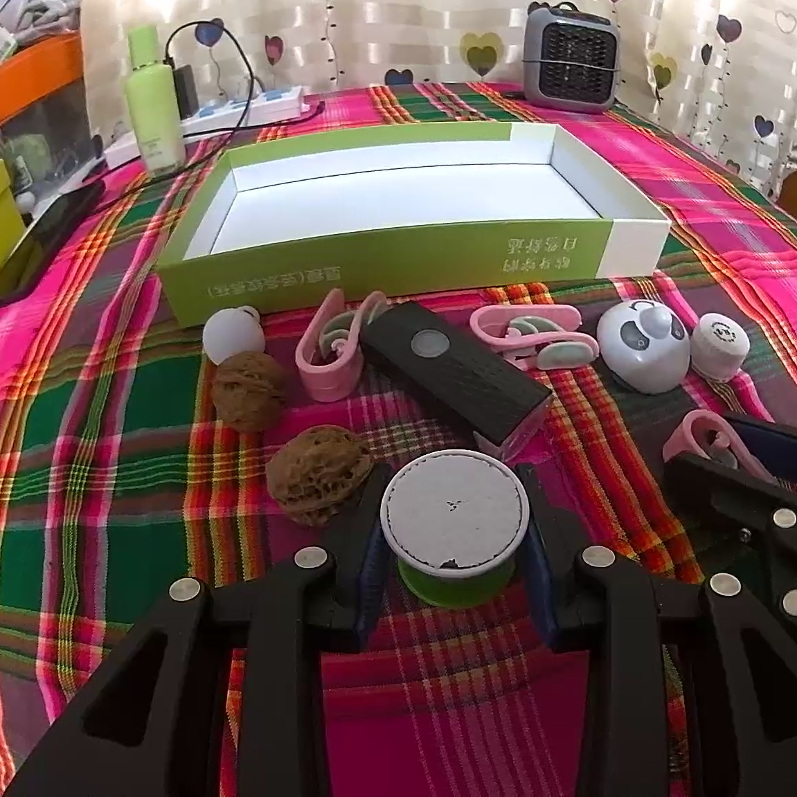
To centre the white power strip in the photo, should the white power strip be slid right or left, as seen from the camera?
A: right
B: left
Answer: A
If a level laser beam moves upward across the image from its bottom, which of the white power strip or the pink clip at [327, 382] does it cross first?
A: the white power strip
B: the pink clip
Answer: B
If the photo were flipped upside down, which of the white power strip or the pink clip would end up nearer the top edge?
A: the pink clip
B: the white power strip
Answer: A
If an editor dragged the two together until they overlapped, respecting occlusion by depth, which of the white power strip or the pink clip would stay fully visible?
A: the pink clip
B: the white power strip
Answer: A
